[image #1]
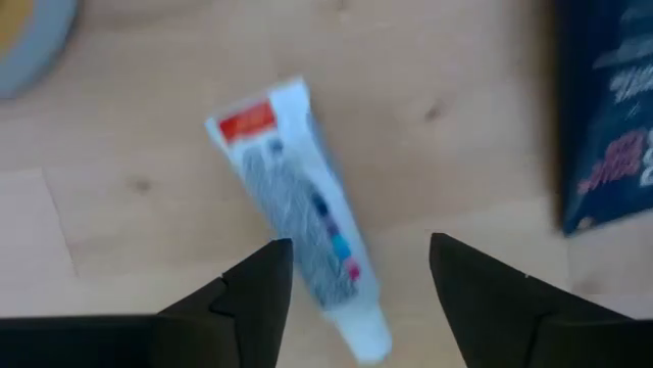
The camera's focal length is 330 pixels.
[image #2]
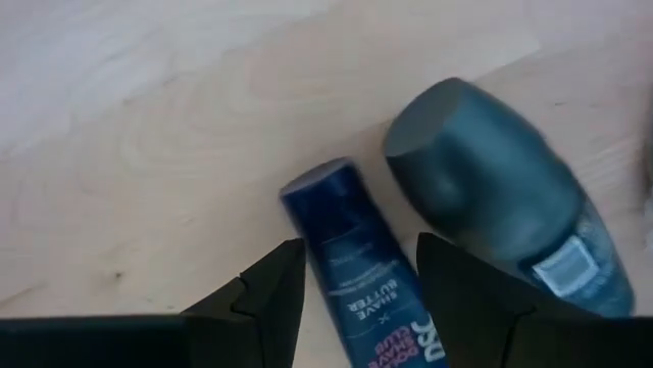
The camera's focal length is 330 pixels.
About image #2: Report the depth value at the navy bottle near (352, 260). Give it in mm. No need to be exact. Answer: 111mm.
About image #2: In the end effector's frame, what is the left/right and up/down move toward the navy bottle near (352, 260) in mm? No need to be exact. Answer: Adjust 2mm left and 5mm down.
